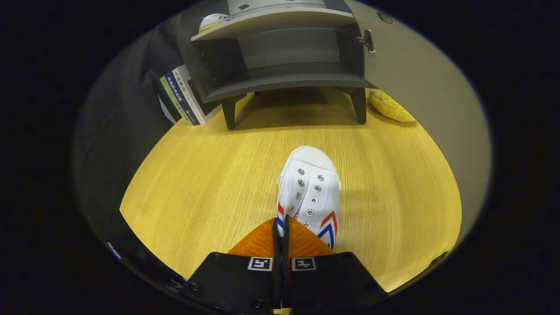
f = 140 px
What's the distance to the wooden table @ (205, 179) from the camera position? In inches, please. approx. 10.5 inches
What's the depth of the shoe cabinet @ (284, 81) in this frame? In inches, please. approx. 8.9 inches
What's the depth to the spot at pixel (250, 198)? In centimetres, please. approx. 22.7 centimetres
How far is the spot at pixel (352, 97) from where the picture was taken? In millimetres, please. approx. 266 millimetres
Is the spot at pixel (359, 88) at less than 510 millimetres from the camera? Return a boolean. true
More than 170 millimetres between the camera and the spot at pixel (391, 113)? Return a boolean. true
